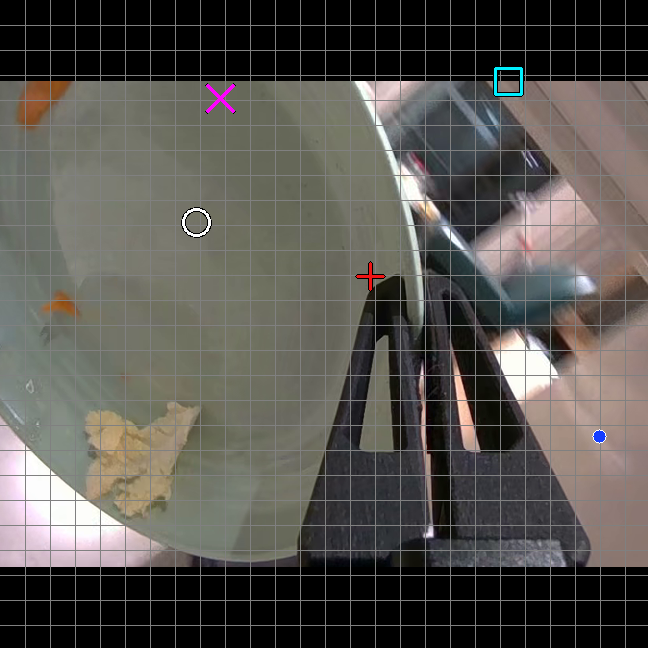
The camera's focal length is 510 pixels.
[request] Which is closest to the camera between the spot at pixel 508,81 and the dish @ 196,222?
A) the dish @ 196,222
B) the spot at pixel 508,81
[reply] A)
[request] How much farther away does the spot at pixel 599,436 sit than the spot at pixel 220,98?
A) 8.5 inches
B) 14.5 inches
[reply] B)
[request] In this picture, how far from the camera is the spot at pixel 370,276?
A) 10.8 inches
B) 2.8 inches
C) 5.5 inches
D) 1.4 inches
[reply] C)
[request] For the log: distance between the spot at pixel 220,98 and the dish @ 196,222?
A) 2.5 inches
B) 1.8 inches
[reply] B)
